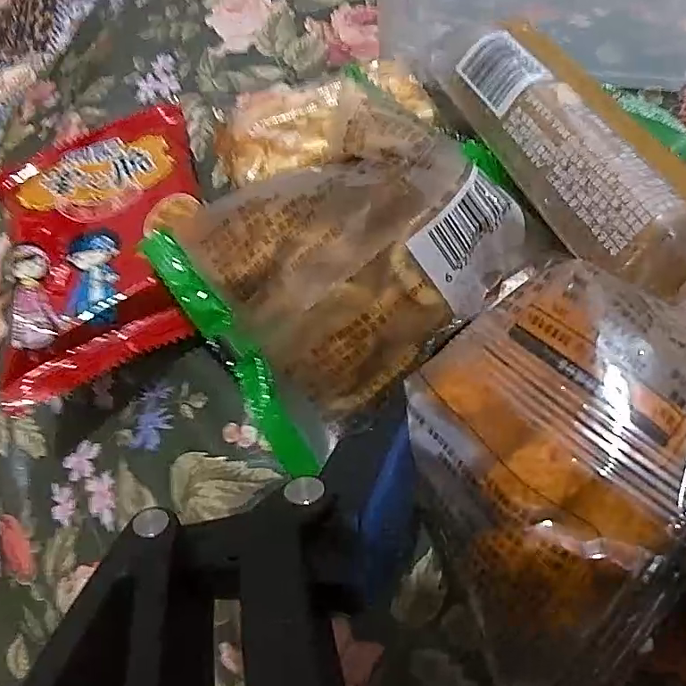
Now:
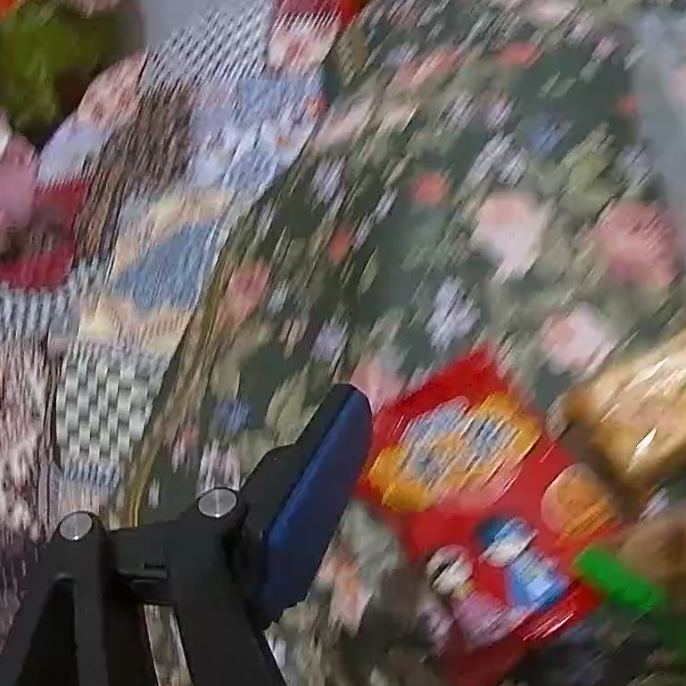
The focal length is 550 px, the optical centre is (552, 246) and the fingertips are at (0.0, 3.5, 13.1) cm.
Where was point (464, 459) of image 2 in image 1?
[101, 179]
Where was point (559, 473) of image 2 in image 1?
[178, 192]
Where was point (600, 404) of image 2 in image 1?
[237, 126]
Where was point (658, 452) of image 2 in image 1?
[279, 165]
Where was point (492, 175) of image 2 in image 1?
out of view
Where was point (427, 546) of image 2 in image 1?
[24, 241]
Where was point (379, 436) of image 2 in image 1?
[41, 162]
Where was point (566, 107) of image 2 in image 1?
out of view
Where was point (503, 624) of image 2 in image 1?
[48, 327]
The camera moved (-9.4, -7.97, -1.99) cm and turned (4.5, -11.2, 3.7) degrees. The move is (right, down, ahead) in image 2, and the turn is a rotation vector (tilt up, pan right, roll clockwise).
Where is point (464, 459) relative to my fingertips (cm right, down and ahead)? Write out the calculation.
Match in image 1: (101, 179)
Lens distortion: too large to triangulate
Depth: about 18.8 cm
Right of the camera: about -3.2 cm
Down from the camera: about 7.8 cm
From the fingertips = (right, down, depth) - fingertips = (-3.2, 7.8, 18.8) - (0.0, 3.5, 13.1) = (-3.2, 4.3, 5.7) cm
Would the fingertips close on that exact spot? no
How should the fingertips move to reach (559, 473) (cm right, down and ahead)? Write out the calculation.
Match in image 1: (178, 192)
Lens distortion: too large to triangulate
Depth: about 18.9 cm
Right of the camera: about 0.3 cm
Down from the camera: about 8.3 cm
From the fingertips = (right, down, depth) - fingertips = (0.3, 8.3, 18.9) - (0.0, 3.5, 13.1) = (0.3, 4.8, 5.8) cm
Would the fingertips close on that exact spot? no
